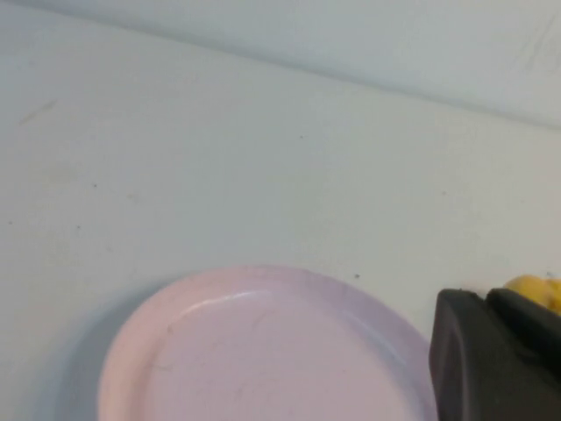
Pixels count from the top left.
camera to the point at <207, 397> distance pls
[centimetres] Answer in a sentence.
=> The point at <207, 397> appears at a camera distance of 27.1 cm.
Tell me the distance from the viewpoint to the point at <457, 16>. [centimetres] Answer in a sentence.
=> The point at <457, 16> lies at roughly 62.2 cm from the camera.
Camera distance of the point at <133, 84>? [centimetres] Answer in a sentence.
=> The estimated depth of the point at <133, 84> from the camera is 57.0 cm.
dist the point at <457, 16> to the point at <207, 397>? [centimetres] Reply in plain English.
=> Straight-line distance, the point at <457, 16> to the point at <207, 397>: 53.8 cm.
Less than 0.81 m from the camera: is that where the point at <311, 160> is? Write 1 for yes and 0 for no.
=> 1
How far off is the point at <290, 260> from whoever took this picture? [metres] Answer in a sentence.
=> The camera sees the point at <290, 260> at a depth of 0.377 m.
